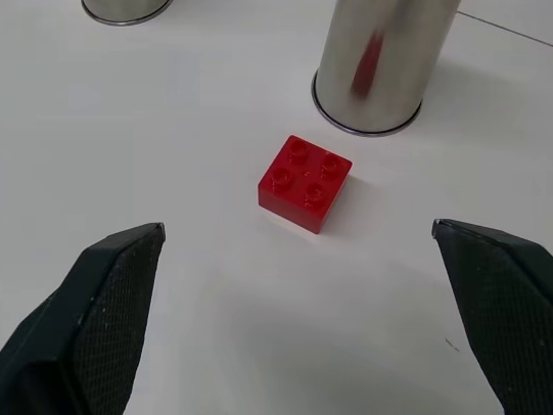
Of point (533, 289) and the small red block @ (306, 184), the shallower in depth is point (533, 289).
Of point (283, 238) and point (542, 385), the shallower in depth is point (542, 385).
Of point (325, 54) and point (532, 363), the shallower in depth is point (532, 363).
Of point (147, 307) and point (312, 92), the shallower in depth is point (147, 307).
